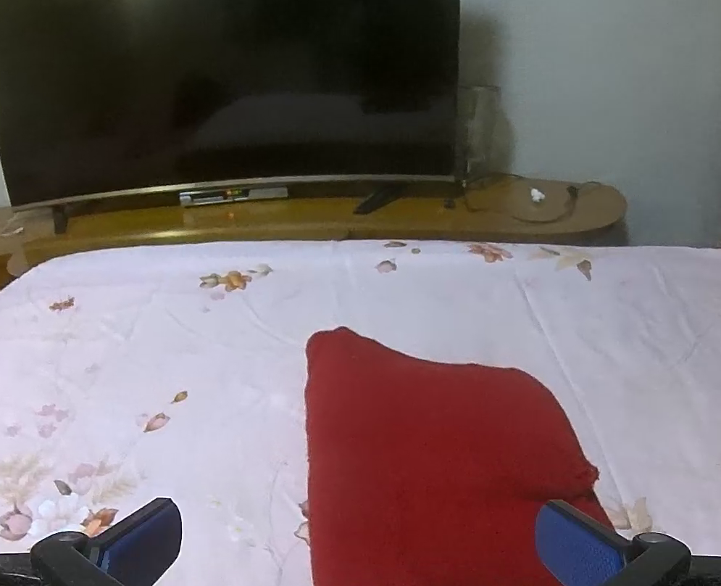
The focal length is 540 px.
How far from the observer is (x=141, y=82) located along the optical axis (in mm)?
1151

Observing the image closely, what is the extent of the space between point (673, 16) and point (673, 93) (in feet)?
0.787

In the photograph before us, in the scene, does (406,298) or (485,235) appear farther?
(485,235)

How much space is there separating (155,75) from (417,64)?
60.0 cm

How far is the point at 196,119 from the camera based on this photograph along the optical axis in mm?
1202

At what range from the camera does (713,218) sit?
1.496 meters

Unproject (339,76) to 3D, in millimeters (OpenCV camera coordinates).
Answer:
(-46, -488, 1149)

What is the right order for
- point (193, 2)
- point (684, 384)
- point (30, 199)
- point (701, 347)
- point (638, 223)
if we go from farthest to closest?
1. point (638, 223)
2. point (30, 199)
3. point (193, 2)
4. point (701, 347)
5. point (684, 384)

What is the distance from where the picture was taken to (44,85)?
3.734 feet

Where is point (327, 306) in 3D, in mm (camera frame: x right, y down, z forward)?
(-42, 17, 689)

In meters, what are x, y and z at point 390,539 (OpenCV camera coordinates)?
(0.020, 0.160, 0.329)

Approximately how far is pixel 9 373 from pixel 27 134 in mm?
950

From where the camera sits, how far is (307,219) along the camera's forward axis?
1.202m

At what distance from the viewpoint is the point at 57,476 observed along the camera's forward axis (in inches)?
16.48

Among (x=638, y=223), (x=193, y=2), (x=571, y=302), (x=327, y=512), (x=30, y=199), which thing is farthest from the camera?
(x=638, y=223)

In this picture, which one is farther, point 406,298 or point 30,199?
point 30,199

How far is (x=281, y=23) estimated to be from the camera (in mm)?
1090

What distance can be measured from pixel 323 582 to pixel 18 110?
140.2 centimetres

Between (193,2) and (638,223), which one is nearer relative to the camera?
(193,2)

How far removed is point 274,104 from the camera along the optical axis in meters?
1.185

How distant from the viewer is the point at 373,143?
122.7 cm

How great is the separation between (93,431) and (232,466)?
157mm

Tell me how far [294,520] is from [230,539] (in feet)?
0.173
